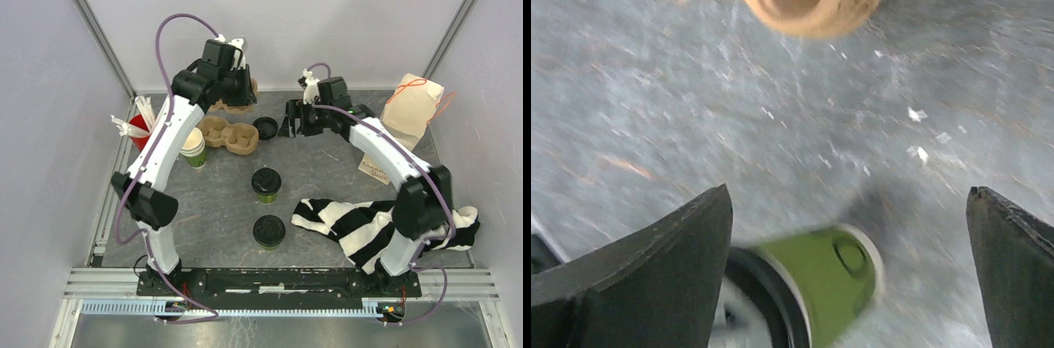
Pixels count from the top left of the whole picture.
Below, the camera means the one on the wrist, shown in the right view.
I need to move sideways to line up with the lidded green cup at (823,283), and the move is 15 millimetres to the left.
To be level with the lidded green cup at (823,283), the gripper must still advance 26 millimetres.
